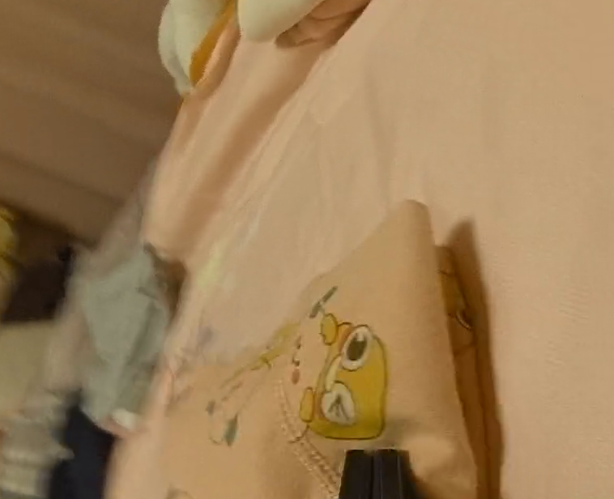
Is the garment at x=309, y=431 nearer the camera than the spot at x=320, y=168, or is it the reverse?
The garment at x=309, y=431.
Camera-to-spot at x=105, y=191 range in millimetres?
1561 millimetres.
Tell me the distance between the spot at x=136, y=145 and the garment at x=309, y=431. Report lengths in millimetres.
1472 millimetres.
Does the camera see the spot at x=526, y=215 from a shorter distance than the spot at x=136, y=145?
Yes.
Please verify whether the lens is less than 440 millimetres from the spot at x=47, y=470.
No.
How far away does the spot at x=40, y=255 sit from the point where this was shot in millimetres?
1675 millimetres.
